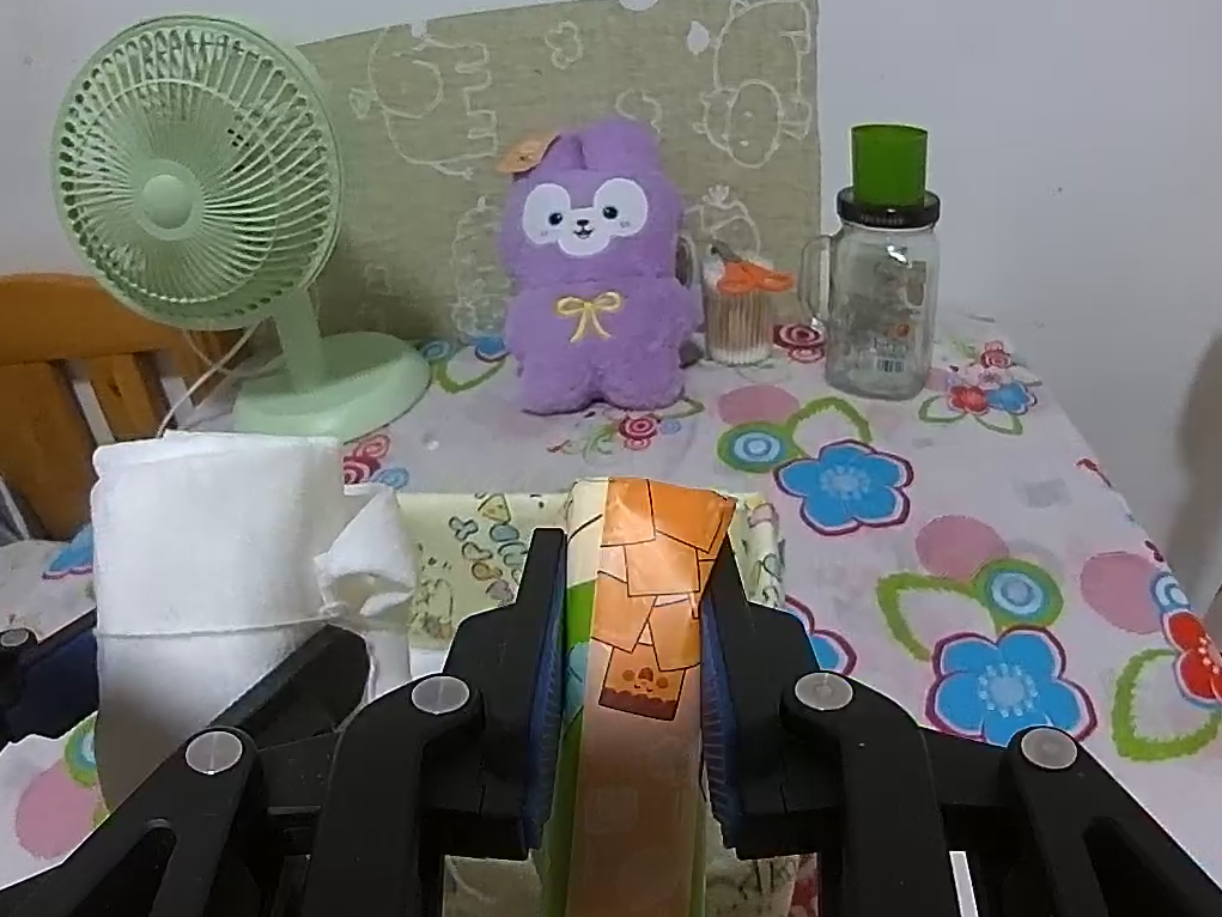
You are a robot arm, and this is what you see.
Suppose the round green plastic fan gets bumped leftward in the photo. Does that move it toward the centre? No.
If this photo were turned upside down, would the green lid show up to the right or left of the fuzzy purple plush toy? Left.
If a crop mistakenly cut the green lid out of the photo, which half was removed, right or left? Right.
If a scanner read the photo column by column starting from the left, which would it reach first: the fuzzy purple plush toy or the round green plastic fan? The round green plastic fan.
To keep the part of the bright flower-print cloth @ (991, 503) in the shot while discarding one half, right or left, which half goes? Left.
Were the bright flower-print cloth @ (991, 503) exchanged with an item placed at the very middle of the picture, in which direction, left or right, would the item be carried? Right.
